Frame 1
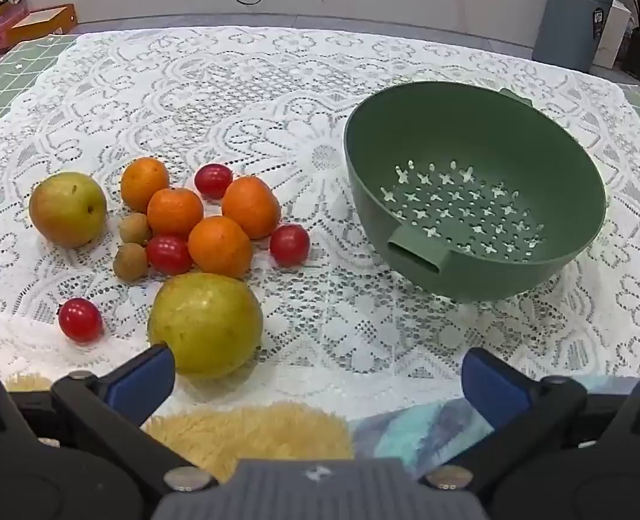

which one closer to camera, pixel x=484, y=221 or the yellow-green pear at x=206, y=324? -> The yellow-green pear at x=206, y=324.
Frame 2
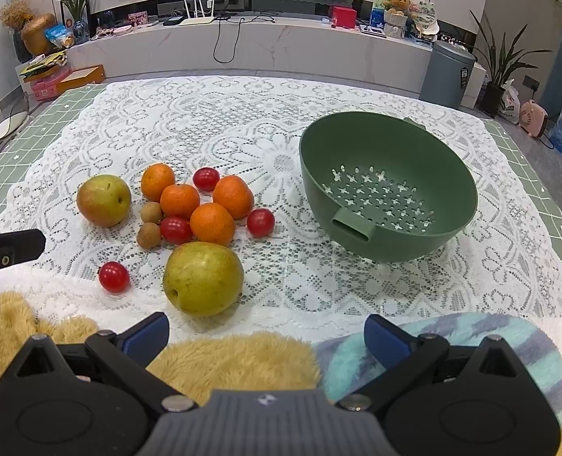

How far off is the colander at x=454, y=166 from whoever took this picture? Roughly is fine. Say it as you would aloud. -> Three hundred fourteen millimetres.
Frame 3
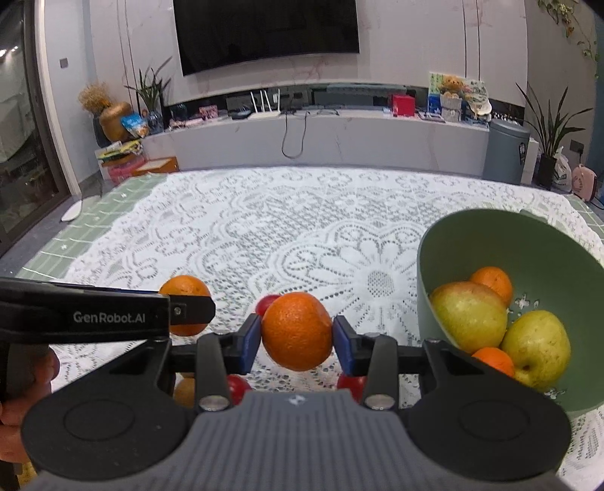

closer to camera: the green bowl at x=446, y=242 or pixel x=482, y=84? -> The green bowl at x=446, y=242.
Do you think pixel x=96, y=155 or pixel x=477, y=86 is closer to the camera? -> Pixel x=477, y=86.
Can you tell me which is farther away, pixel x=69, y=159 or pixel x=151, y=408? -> Pixel x=69, y=159.
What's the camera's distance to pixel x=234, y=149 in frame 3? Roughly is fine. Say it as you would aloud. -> One thousand seven hundred sixty-four millimetres.
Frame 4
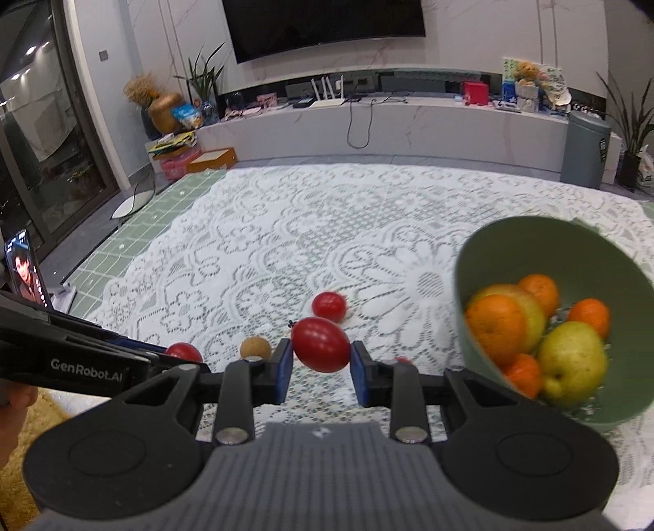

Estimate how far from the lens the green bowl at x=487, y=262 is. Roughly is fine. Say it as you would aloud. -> Two hundred thirty-eight millimetres.
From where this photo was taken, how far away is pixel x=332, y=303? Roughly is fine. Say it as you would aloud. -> Two hundred eighty millimetres.
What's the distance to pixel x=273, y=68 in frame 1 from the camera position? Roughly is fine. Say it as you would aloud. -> Five hundred twenty-seven millimetres.
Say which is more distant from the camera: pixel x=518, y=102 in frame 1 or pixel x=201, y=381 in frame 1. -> Pixel x=518, y=102 in frame 1.
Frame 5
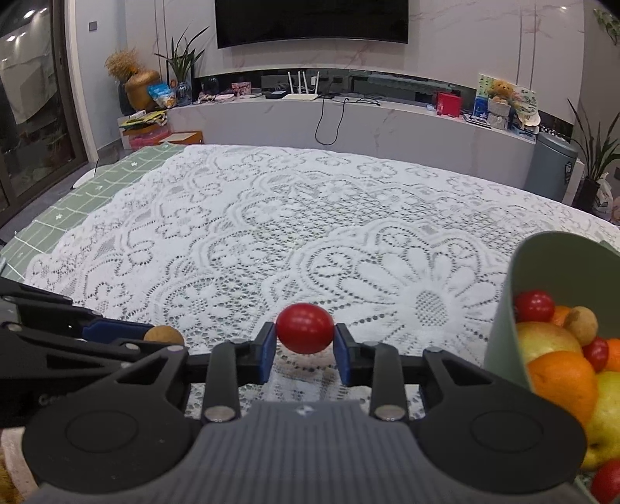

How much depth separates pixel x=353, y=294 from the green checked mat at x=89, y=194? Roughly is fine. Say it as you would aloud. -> One hundred eighty-seven millimetres.
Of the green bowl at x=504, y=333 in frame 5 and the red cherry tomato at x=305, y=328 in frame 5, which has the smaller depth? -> The green bowl.
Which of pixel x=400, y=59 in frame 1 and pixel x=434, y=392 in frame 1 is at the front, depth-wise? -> Pixel x=434, y=392 in frame 1.
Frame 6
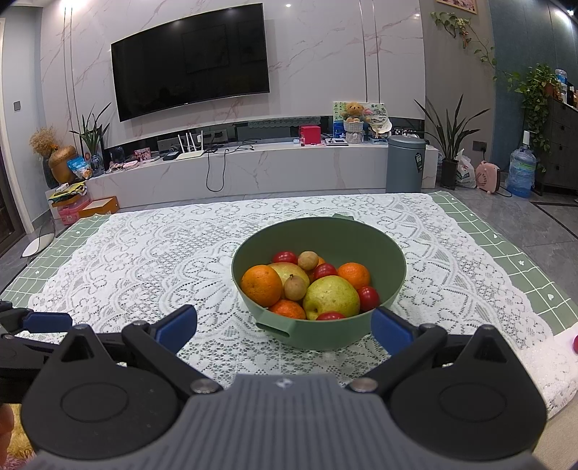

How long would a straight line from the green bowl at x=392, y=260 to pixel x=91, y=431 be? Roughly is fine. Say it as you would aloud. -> Three hundred twenty-six millimetres.
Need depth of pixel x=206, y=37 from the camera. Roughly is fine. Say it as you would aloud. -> One thousand four hundred forty-three millimetres.
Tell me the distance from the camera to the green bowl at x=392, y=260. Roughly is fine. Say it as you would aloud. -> Three hundred twelve millimetres.
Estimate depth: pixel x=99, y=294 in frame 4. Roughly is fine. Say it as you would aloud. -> Four hundred millimetres.
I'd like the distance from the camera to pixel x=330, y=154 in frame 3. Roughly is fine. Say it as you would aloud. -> One thousand six hundred fifty-four millimetres.
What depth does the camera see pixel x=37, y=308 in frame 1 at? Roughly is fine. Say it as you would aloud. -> Two hundred ninety-seven millimetres.
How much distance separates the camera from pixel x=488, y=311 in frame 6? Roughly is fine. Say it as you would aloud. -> Two hundred ninety millimetres.
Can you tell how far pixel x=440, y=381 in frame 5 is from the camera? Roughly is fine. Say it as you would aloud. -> Sixty-eight millimetres.
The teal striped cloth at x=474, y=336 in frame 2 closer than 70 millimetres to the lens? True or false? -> False.
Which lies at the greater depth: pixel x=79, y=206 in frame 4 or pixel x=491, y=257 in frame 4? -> Pixel x=79, y=206 in frame 4.
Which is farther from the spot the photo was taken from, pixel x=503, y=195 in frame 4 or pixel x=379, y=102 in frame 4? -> Pixel x=379, y=102 in frame 4.
